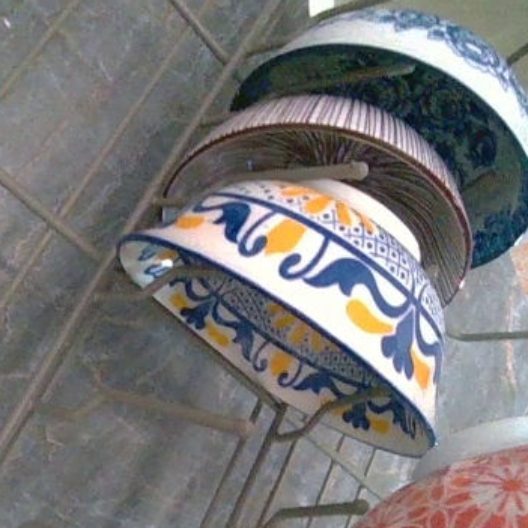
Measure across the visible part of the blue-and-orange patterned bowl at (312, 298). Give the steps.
Physical size ≈ 8.8 cm
Edges: (193, 204), (436, 397)
Size in the image = √((436 − 193)² + (397 − 204)²) = 310 px
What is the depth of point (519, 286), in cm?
46.3
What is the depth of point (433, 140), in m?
0.199
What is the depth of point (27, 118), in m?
0.235
